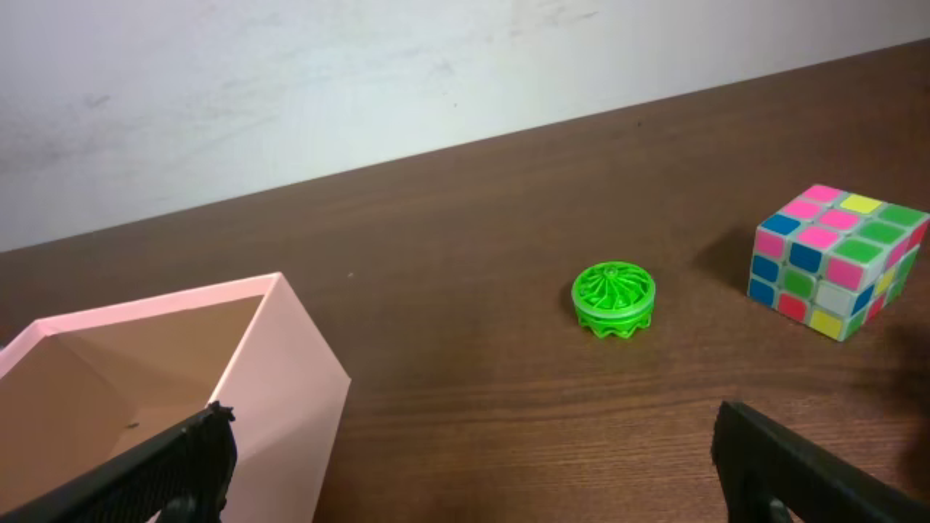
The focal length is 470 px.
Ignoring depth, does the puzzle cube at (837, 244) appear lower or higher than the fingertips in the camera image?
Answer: The puzzle cube at (837, 244) is higher in the camera image.
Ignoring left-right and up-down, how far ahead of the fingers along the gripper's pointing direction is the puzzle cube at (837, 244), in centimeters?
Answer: About 15.4 centimeters, forward only.
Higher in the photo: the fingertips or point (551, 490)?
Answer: The fingertips are higher in the photo.
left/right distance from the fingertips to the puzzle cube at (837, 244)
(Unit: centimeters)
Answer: Looks like 19.5 centimeters right.
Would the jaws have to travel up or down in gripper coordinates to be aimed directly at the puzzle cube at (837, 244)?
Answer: It's down in the gripper's frame.
